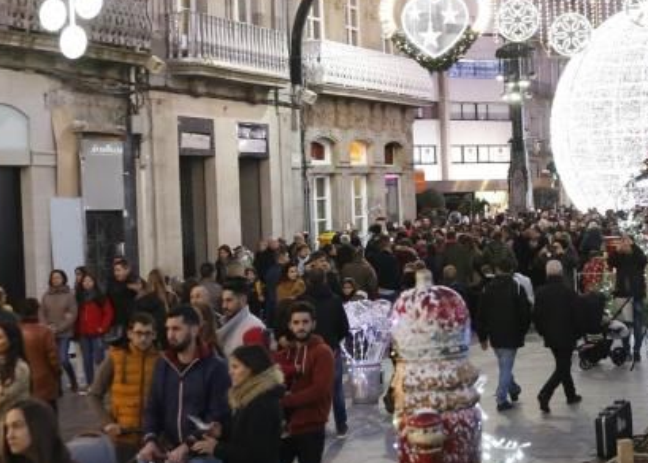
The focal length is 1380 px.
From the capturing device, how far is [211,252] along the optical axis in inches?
1070

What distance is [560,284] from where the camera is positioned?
14.0 meters

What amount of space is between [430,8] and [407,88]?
18425mm

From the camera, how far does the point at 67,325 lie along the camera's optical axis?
1567 centimetres

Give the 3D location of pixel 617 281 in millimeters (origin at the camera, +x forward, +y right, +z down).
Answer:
(20347, 4294, 734)

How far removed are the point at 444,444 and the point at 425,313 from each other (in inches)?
18.3

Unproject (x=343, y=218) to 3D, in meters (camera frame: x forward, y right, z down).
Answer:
(33.12, 0.45, -0.32)

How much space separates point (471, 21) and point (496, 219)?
17653 millimetres

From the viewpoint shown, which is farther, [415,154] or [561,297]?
[415,154]

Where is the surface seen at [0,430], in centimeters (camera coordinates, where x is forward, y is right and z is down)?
(609, -143, 88)

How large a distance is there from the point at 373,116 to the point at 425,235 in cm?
797

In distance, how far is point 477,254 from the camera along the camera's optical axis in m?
20.7

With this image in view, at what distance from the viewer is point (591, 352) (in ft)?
56.4

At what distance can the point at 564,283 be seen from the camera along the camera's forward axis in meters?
14.1

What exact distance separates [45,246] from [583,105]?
1059 centimetres

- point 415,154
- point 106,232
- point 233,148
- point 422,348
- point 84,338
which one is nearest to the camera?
point 422,348

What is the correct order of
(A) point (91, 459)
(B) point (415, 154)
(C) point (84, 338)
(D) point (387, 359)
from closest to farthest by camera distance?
(A) point (91, 459), (C) point (84, 338), (D) point (387, 359), (B) point (415, 154)

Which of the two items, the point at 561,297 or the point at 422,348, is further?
the point at 561,297

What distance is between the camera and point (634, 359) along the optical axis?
17.6 m

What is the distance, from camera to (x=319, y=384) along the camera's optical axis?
8776mm

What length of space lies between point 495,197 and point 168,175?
40.6 m

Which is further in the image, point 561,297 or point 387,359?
point 387,359

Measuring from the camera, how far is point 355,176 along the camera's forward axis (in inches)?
1344
